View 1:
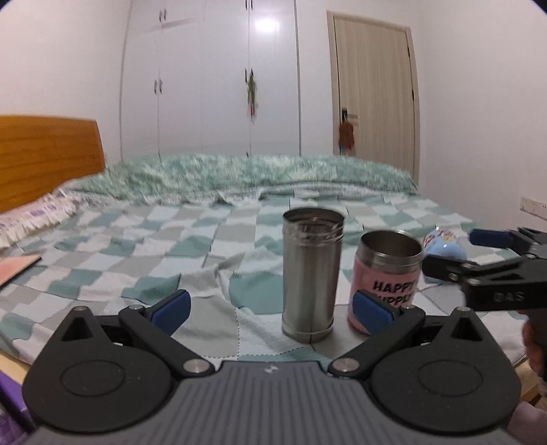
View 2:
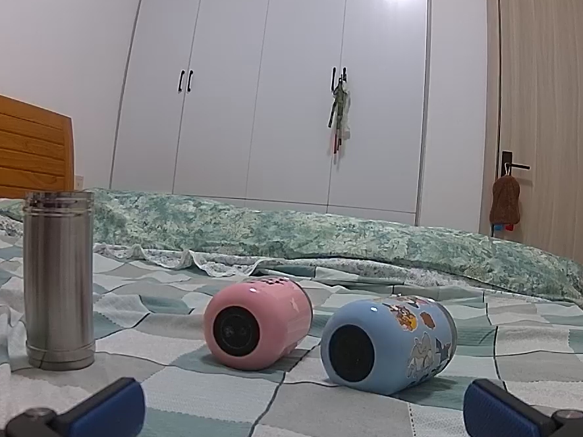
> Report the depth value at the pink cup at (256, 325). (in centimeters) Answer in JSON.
{"estimate_cm": 42.5}
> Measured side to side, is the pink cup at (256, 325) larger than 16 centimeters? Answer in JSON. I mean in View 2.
{"estimate": false}
